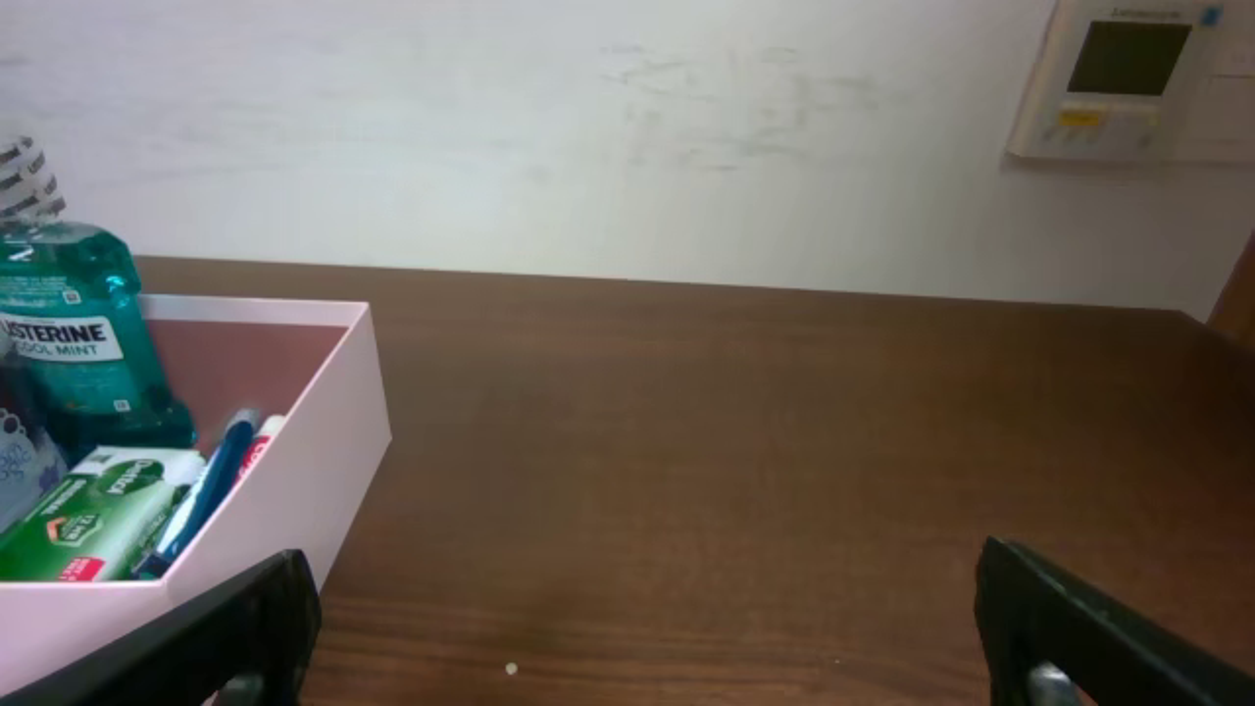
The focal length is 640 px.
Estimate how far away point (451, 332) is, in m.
0.513
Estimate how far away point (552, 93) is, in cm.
54.0
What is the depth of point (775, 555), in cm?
32.5
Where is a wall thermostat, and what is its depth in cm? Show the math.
Pixel: (1126, 50)
Endpoints: (1033, 76), (1199, 82)
Size in the image = sqrt((1199 - 1033)**2 + (82 - 76)**2) = 166 px
Real size ~ 13.3 cm
Depth = focal length * real size / size in the image = 640 * 13.3 / 166 = 51.3 cm
